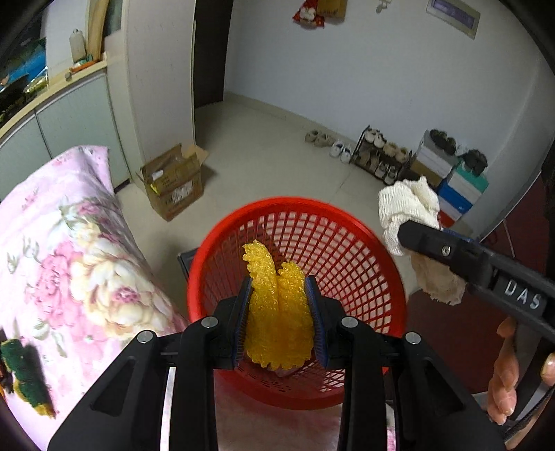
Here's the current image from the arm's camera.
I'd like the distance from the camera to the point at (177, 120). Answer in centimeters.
82.3
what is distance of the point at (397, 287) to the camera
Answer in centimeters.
19.0
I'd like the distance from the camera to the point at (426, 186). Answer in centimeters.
11.7
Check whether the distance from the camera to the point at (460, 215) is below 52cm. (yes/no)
No.
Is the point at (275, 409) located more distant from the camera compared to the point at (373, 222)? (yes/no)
No.
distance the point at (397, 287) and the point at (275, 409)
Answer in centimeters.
16.3
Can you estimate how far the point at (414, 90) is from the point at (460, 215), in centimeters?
97.6
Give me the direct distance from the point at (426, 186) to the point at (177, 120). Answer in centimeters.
102.6
